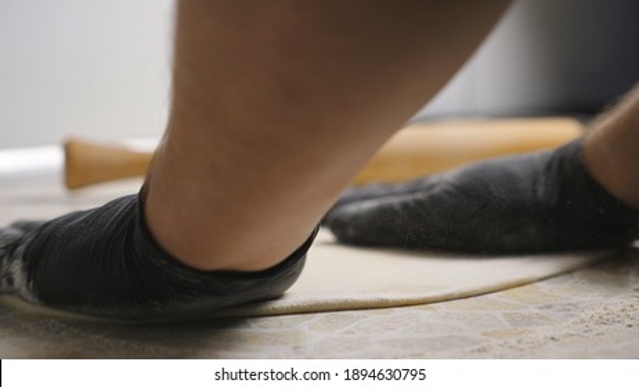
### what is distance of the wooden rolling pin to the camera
80.7 cm.

